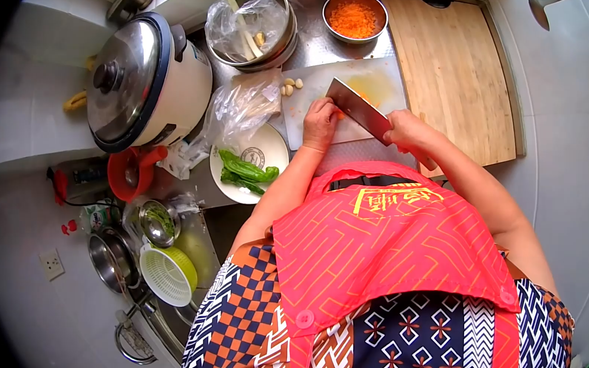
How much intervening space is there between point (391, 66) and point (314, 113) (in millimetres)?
240

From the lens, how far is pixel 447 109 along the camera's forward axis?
452 millimetres

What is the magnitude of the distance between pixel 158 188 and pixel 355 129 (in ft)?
1.936

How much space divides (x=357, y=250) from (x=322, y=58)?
47.3 cm

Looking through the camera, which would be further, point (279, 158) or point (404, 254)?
point (279, 158)

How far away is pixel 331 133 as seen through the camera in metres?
0.476

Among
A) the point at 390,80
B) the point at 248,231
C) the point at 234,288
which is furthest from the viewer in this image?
the point at 390,80

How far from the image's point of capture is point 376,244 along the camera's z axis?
0.185m

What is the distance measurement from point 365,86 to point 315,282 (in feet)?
1.515

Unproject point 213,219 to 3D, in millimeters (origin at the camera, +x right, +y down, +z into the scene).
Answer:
(-389, 169, 1028)

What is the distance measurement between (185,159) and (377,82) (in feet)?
1.714

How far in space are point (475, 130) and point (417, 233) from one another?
507mm

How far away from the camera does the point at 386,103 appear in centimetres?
48.2

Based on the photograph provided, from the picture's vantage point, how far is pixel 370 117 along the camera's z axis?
1.670 ft

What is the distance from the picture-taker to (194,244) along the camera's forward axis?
0.646 metres

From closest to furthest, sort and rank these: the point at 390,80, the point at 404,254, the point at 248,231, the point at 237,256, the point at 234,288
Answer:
the point at 404,254, the point at 234,288, the point at 237,256, the point at 248,231, the point at 390,80

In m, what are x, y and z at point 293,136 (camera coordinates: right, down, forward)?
(-0.003, -0.112, 0.534)

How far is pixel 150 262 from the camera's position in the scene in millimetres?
649

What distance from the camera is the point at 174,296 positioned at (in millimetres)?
646

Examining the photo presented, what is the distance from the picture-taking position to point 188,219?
63.6 centimetres

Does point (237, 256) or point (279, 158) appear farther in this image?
point (279, 158)

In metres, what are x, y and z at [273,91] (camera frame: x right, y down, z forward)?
(-0.050, -0.208, 0.483)

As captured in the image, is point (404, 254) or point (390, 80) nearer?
point (404, 254)
